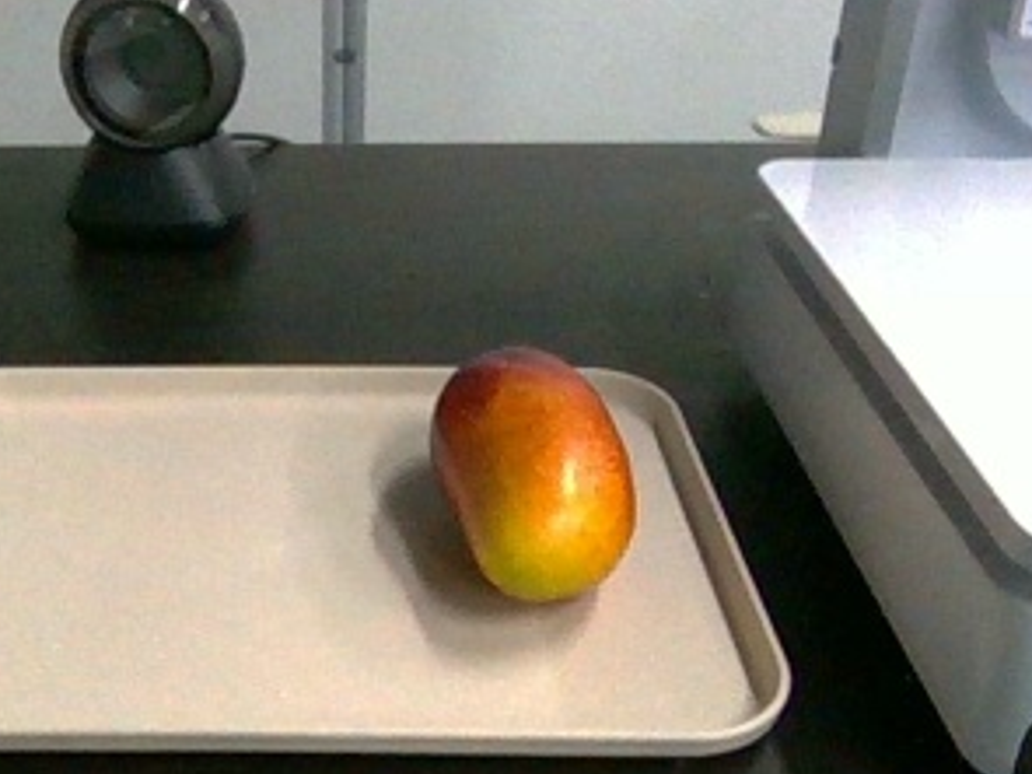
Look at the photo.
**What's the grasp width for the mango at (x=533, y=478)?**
5.9 centimeters

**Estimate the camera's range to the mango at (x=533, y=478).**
44.1 centimeters

